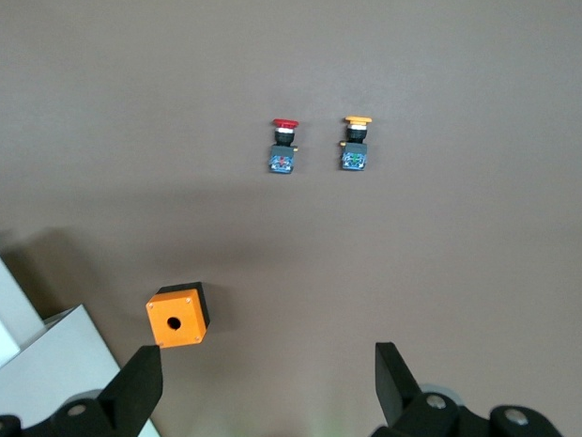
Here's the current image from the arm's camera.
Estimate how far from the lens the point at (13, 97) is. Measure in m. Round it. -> 0.54
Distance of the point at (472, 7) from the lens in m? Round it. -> 0.51
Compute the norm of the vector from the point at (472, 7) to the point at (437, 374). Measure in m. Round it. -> 0.60
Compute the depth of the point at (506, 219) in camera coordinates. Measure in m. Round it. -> 0.58
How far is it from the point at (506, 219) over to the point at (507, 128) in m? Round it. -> 0.14
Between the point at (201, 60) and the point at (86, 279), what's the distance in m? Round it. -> 0.40
